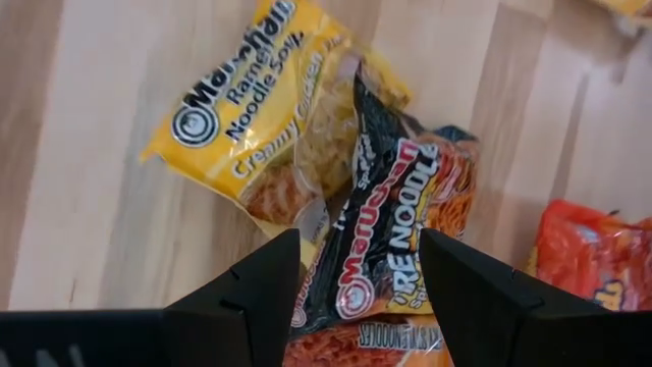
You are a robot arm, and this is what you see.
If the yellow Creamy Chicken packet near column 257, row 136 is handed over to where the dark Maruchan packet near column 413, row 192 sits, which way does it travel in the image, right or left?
right

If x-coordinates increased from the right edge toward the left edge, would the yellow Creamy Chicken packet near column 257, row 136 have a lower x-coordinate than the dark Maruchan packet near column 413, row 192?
no

